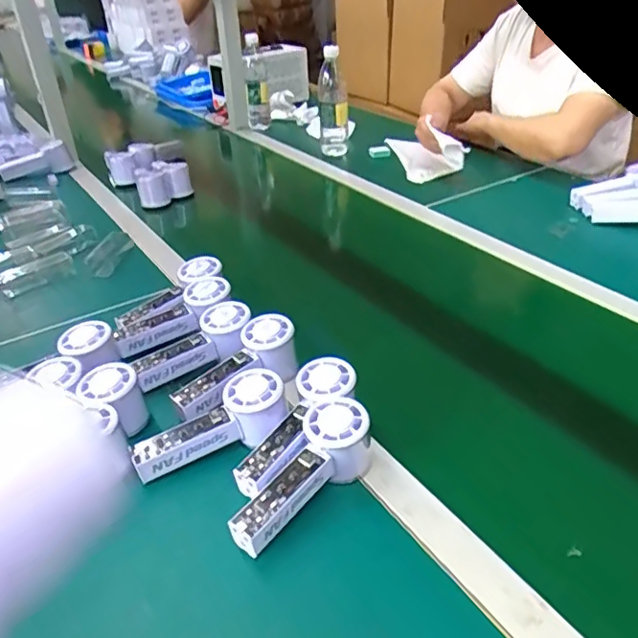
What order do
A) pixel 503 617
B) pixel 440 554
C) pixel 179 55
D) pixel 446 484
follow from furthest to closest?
pixel 179 55 > pixel 446 484 > pixel 440 554 > pixel 503 617

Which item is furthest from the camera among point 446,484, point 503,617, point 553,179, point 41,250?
point 446,484

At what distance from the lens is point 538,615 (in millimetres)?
417

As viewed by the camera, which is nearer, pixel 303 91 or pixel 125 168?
pixel 125 168

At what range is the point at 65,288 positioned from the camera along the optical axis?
2.961 ft

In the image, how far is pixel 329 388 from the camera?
0.552 m

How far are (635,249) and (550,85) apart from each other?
54.0cm

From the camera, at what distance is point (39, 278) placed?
0.895 meters

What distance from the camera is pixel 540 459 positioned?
1.553m

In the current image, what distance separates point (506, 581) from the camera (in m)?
0.438

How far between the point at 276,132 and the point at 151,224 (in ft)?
2.078

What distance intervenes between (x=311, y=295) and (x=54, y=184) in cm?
73.9

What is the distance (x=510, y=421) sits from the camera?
1644 mm

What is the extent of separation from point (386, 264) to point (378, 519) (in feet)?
3.789

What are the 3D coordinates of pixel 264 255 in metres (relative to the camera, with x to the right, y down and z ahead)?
(-0.157, -0.185, 1.682)

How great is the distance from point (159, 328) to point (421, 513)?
378 millimetres

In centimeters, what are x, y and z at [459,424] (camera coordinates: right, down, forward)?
(41.0, 30.9, 168.7)

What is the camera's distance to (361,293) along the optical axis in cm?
168.6

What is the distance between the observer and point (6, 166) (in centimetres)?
135.9

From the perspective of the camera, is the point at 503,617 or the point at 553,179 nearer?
the point at 503,617

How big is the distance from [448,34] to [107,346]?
7.119 feet

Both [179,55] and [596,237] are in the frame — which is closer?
[596,237]

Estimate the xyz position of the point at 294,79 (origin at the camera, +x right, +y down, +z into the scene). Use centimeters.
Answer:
(-7.6, -74.5, 179.5)
